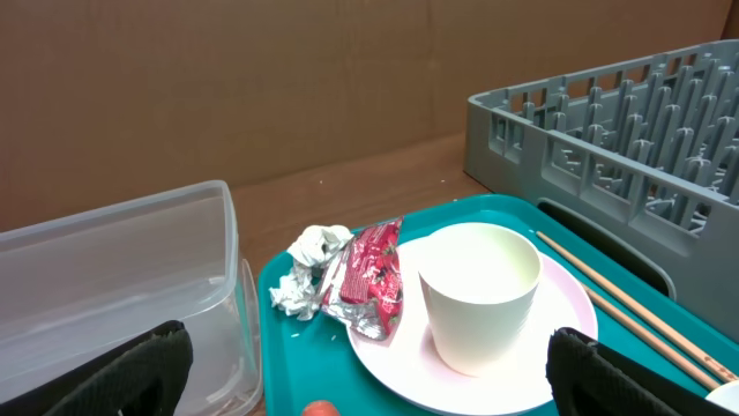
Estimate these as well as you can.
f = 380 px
(1) I want to know the distance between the gripper fingertips and the red shiny wrapper at pixel [363, 282]. Answer in a sentence.
Solution: Distance from the claw tips to the red shiny wrapper at pixel [363, 282] is estimated at 20.7 cm.
(2) What distance lies between the white napkin at pixel [321, 242] and the tips of the gripper? Answer in a sentence.
Solution: The white napkin at pixel [321, 242] lies roughly 24.7 cm from the fingertips.
(3) From the wrist camera's point of view, how high or low is the round white plate at pixel [401, 359] relative to the gripper's aim? Answer in a sentence.
Solution: The tool-frame vertical offset from the gripper line to the round white plate at pixel [401, 359] comes out to 14.8 cm down.
(4) State the lateral offset of the small white cup at pixel [465, 301] with respect to the gripper tips. Answer in a sentence.
Solution: The arm's lateral step to align the jaws with the small white cup at pixel [465, 301] is 5.3 cm to the right.
